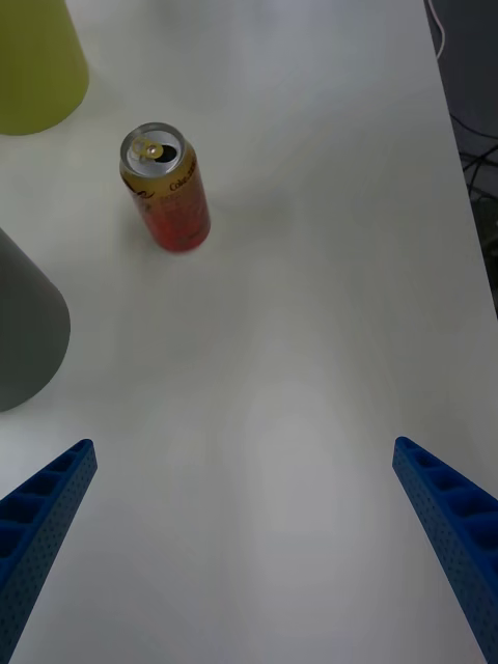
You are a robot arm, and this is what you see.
(1) Ranking the can at pixel [167, 189] and the green bin at pixel [37, 62] by distance from the camera, which comes out farther? Answer in a sentence.
Solution: The more distant is the green bin.
(2) Not the length, the width: how wide is the can at pixel [167, 189] (inches)? Answer in a sentence.
Solution: It's about 2.4 inches across.
(3) Range to the gray bin at pixel [26, 333] (inches)? Tell me briefly.
Solution: Around 13.4 inches.
